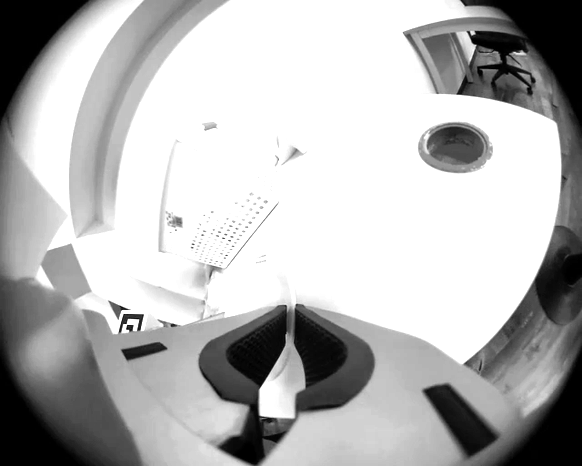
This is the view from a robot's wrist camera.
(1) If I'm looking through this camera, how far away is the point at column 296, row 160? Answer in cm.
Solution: 30.4 centimeters
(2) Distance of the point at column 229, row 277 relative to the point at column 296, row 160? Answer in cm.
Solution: 35.1 centimeters
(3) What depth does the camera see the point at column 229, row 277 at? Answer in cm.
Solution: 35.3 centimeters
